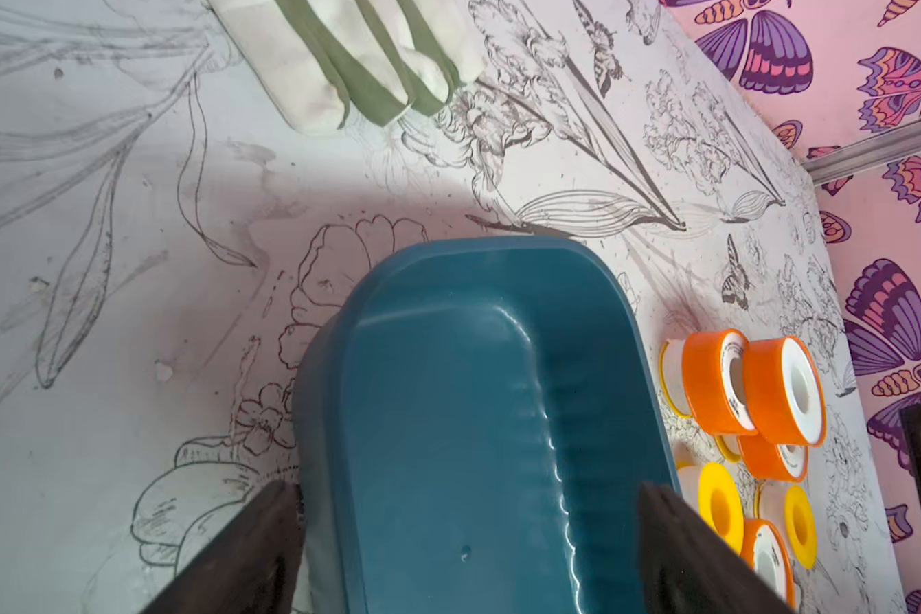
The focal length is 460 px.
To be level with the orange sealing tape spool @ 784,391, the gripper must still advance one hundred sixty-seven millimetres.
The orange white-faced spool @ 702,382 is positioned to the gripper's right.
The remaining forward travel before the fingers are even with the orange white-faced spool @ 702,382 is one hundred eighty-two millimetres.
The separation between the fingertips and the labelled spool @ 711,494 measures two hundred ninety-one millimetres.
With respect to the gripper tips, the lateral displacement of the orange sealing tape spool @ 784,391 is two hundred four millimetres right.
